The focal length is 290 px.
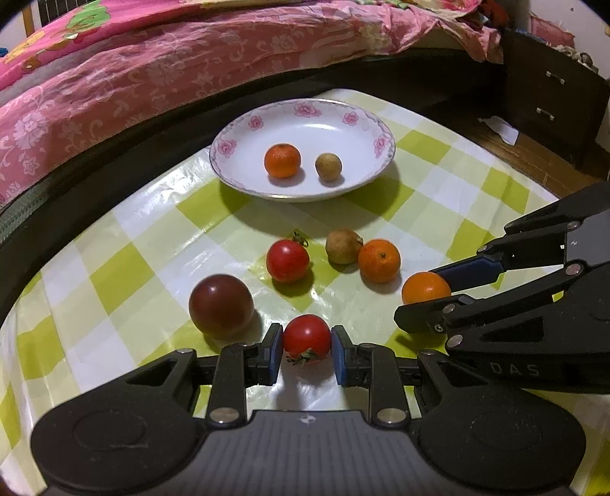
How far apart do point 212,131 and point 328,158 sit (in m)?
0.163

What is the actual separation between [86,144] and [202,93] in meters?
0.148

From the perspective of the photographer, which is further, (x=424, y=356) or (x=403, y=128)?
(x=403, y=128)

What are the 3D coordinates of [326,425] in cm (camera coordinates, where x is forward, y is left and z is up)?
(5.8, -0.5, -3.7)

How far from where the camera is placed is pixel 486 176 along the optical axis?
271mm

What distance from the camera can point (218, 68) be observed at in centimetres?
27.3

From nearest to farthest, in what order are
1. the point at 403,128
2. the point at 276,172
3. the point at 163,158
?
the point at 276,172 < the point at 163,158 < the point at 403,128

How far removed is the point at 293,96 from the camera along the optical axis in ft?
1.167

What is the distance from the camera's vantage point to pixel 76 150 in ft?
0.682

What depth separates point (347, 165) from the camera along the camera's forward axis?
274 mm

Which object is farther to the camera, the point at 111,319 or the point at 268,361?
the point at 111,319

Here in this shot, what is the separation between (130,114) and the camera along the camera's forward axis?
0.763 feet

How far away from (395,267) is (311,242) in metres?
0.073

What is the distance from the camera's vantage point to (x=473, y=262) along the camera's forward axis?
0.148 meters

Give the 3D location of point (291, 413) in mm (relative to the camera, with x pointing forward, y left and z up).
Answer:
(62, 4, -36)

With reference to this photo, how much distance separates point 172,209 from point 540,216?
0.305 m

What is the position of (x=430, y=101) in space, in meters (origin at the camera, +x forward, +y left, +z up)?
(0.633, -0.340, 0.447)

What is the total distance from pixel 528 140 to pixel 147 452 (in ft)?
4.951

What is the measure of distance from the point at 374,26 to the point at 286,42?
200 millimetres

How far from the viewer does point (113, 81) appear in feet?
0.653

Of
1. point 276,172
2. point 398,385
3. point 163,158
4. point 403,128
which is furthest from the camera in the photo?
point 403,128

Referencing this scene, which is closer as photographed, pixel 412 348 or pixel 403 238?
pixel 412 348

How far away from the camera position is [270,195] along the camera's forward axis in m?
0.216
